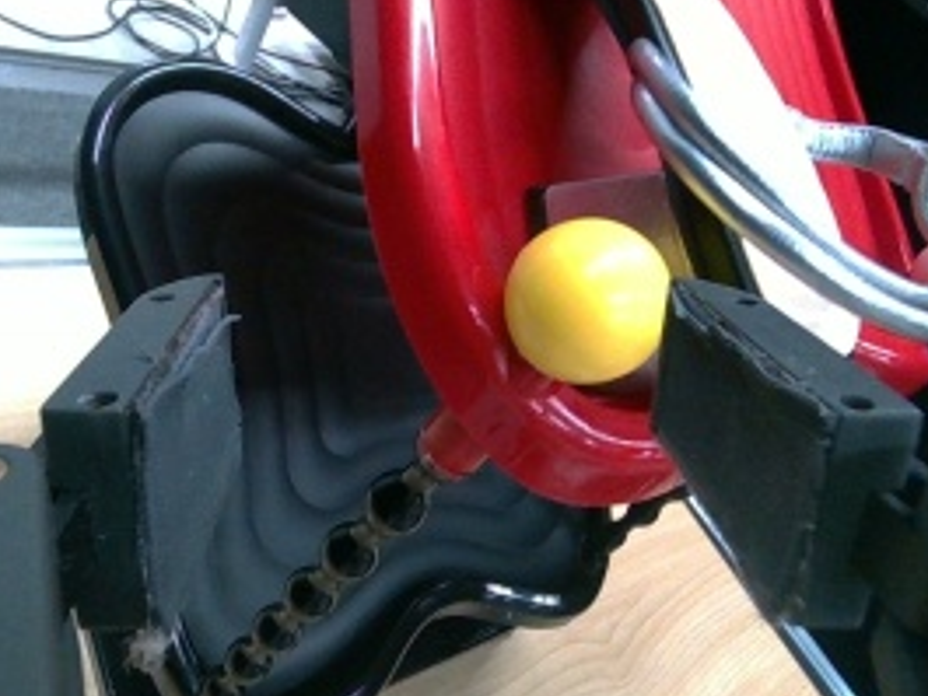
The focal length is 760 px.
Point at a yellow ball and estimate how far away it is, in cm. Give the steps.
Position in the image: (586, 278)
Edge pixels: (586, 218), (586, 382)
Size in pixels = 382 - 218 = 164 px
Real size ≈ 3.1 cm
Distance from the camera = focal length * real size / size in pixels = 760 * 3.1 / 164 = 14.4 cm
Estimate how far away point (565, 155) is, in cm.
19.8
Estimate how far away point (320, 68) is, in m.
2.161
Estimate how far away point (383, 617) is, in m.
0.352
